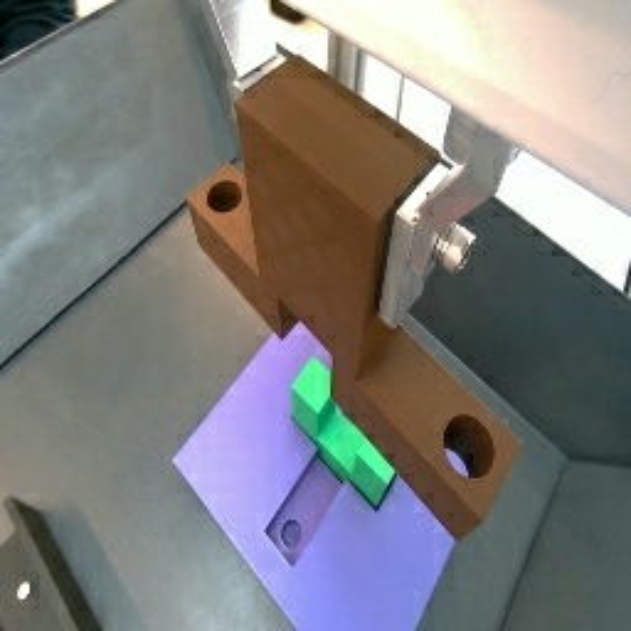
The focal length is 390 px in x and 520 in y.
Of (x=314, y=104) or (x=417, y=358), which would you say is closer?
(x=314, y=104)

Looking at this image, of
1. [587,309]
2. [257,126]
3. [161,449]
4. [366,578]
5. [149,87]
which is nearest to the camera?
[257,126]

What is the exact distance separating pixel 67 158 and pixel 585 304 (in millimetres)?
576

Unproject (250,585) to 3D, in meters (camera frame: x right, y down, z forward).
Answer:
(-0.056, 0.194, 0.366)

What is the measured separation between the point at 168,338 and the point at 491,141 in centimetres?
44.3

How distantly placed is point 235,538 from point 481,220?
12.93 inches

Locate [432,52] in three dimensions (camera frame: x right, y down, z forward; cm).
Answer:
(2.3, -3.6, 7.0)

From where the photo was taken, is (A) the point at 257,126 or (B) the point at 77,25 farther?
(B) the point at 77,25

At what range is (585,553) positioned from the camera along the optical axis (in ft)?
1.132

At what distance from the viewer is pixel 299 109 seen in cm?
12.5

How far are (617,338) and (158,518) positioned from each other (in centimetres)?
45.3

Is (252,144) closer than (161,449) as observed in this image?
Yes

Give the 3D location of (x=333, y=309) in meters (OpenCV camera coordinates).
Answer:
(0.009, -0.002, 0.143)

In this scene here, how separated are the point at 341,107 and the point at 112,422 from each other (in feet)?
1.330

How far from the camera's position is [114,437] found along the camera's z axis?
42.1 centimetres

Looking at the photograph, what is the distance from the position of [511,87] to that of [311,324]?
0.110 meters

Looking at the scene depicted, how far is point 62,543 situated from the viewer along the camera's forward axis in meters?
0.377

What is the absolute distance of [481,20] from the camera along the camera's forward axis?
6.2 centimetres

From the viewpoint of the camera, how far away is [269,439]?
37.0cm

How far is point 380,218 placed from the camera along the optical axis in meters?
0.103

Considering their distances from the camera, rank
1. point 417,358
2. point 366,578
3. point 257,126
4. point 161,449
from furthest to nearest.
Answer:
point 161,449 → point 366,578 → point 417,358 → point 257,126

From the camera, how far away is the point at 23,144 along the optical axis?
17.31 inches

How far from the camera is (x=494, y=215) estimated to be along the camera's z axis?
37.9 centimetres
